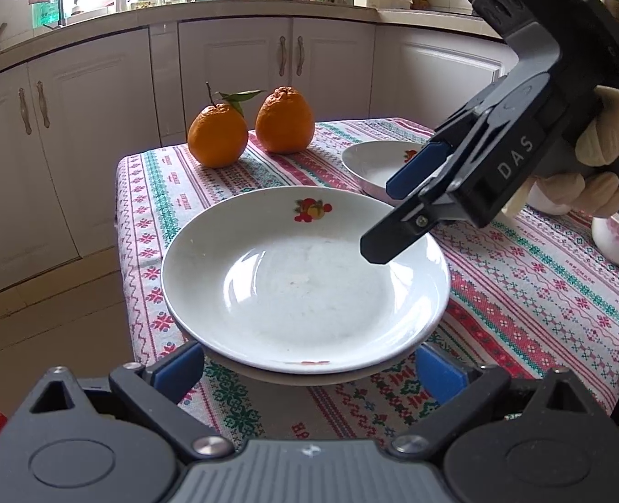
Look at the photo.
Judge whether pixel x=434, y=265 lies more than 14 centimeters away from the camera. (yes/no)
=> Yes.
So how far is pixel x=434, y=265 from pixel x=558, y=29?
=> It's about 15.3 centimeters.
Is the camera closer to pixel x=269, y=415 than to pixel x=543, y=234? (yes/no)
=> Yes.
